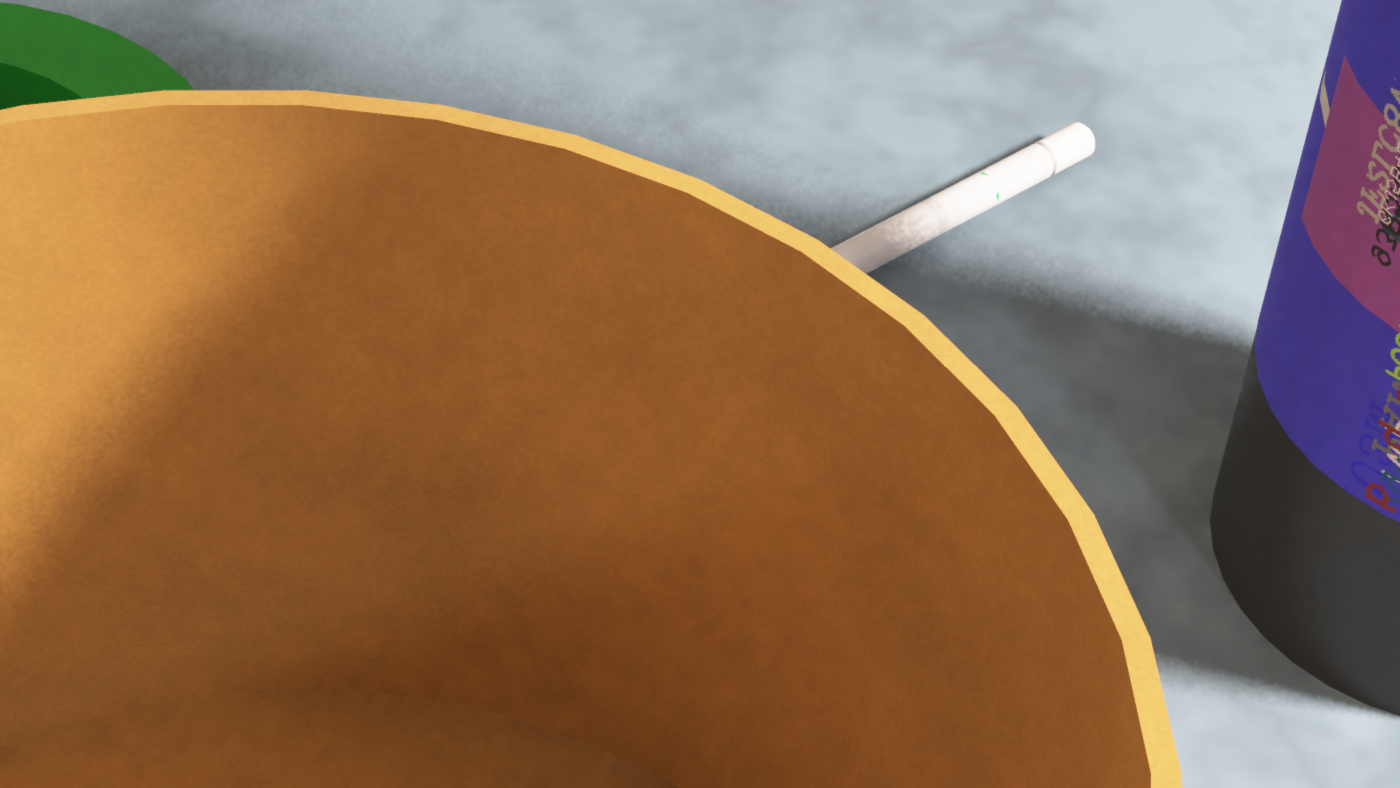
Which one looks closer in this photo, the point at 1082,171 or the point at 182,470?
the point at 182,470

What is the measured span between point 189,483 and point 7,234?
0.170 feet

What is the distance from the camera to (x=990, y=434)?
28.2cm

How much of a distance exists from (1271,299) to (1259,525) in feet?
0.12

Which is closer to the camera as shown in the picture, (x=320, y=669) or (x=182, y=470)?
(x=182, y=470)

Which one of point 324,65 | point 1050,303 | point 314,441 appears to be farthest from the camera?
point 324,65

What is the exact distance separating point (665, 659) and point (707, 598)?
19 mm

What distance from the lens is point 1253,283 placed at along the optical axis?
472 millimetres

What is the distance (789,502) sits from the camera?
32.4cm

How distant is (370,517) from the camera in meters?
0.36

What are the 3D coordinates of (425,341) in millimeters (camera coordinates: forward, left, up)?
(339, 37, 7)

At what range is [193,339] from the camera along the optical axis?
13.38 inches

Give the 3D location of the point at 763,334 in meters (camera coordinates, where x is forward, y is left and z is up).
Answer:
(0.311, -0.008, 0.007)

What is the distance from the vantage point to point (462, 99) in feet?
1.65

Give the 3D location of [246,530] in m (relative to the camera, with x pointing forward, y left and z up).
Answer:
(0.365, 0.066, -0.020)

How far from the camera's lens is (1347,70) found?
13.81 inches

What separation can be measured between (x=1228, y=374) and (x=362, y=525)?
0.17m

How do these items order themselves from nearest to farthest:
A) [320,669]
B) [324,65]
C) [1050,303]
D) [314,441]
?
1. [314,441]
2. [320,669]
3. [1050,303]
4. [324,65]

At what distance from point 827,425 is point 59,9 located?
268mm

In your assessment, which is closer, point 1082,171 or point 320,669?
point 320,669

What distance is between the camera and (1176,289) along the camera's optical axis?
1.542 ft

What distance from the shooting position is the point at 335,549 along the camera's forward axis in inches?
14.52

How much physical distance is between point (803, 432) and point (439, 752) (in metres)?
0.10
